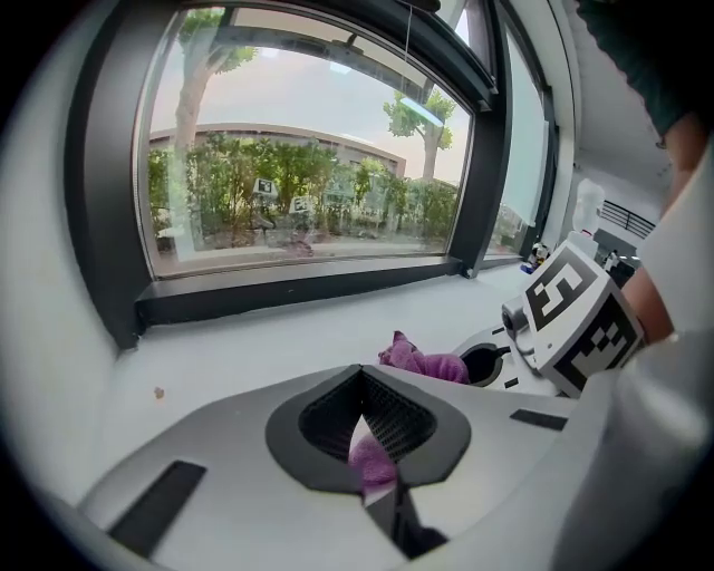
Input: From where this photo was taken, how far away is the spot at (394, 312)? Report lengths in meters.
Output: around 0.329 meters
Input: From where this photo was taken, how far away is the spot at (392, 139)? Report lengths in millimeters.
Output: around 344 millimeters
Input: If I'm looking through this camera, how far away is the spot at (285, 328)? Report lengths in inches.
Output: around 9.8 inches
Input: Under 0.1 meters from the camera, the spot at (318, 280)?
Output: no
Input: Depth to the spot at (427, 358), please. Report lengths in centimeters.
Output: around 15.9 centimeters
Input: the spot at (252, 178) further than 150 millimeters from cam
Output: yes
